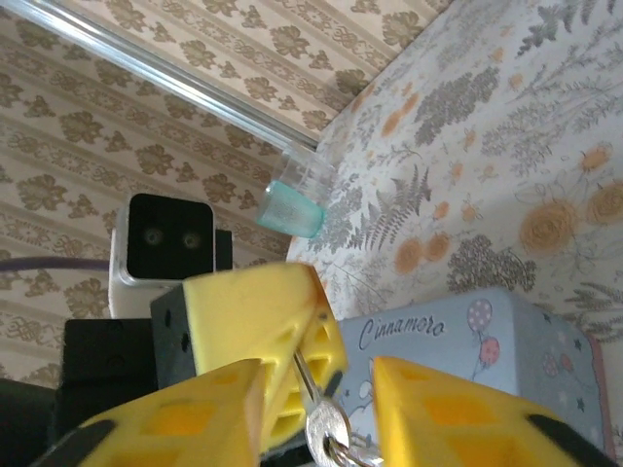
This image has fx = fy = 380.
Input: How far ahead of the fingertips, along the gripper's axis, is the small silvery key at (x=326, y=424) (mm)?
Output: 11
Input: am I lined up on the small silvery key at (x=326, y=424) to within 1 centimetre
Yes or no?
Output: No.
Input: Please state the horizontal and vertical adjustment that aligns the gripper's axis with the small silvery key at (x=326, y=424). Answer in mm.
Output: right by 3 / down by 31
